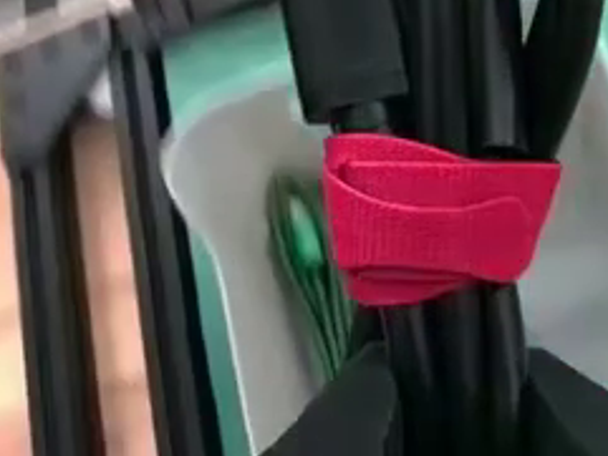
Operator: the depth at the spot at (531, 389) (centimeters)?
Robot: 8.8 cm
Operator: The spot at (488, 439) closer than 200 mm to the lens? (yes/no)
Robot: Yes
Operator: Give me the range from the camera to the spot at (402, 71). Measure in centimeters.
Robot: 8.9 cm
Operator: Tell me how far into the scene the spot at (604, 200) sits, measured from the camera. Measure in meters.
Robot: 0.288 m
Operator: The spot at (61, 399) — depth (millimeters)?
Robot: 324 mm
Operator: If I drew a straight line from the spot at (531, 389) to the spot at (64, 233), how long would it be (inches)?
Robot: 11.4 in
